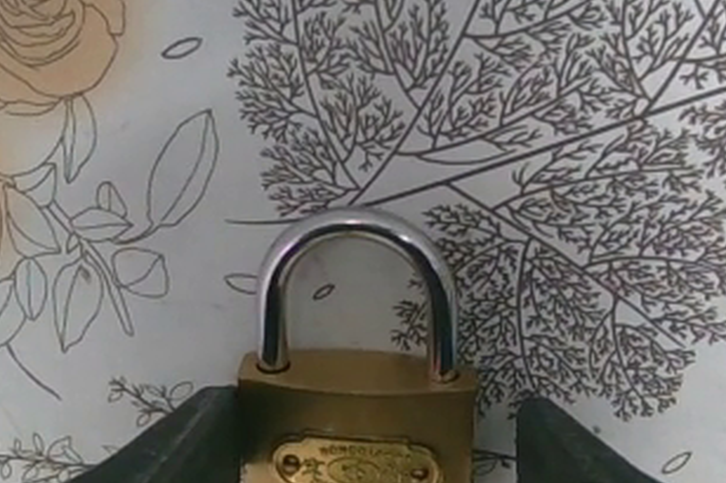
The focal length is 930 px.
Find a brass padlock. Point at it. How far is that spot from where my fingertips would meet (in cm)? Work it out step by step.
Where the fingertips would meet: pixel (376, 415), depth ≈ 14.9 cm
Brass padlock: pixel (359, 437), depth ≈ 14.2 cm
Ahead = object depth − fingertip depth = 14.2 − 14.9 = -0.7 cm
Right of the fingertips ≈ -0.2 cm
Down from the fingertips ≈ 0.3 cm
Straight-line distance = √(ahead² + right² + down²) = √((-0.7)² + (-0.2)² + 0.3²) = 0.8 cm
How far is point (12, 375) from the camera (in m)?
0.158
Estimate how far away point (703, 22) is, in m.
0.122
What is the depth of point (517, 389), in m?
0.150
